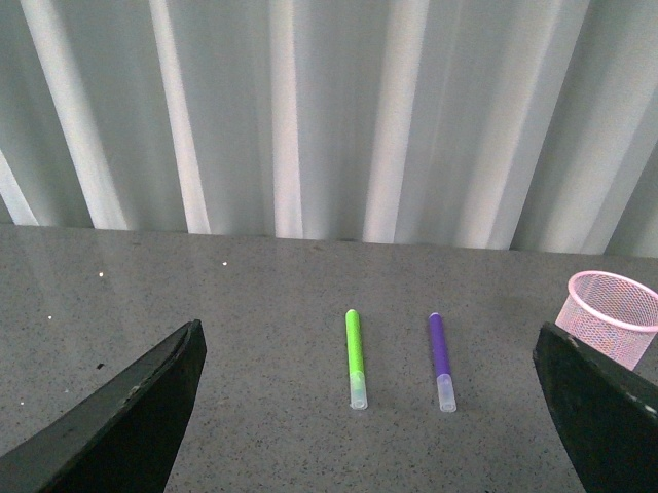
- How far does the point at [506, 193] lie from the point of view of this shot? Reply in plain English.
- The point at [506, 193] sits about 61.6 centimeters away.
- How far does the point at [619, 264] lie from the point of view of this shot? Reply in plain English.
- The point at [619, 264] sits about 65.4 centimeters away.
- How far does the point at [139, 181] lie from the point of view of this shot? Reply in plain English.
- The point at [139, 181] sits about 65.8 centimeters away.
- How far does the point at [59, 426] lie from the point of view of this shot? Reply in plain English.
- The point at [59, 426] sits about 6.4 centimeters away.
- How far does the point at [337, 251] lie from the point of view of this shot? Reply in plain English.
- The point at [337, 251] sits about 64.9 centimeters away.
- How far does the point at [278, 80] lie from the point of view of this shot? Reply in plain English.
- The point at [278, 80] sits about 54.4 centimeters away.
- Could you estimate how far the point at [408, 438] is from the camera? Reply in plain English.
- Roughly 37.1 centimeters.
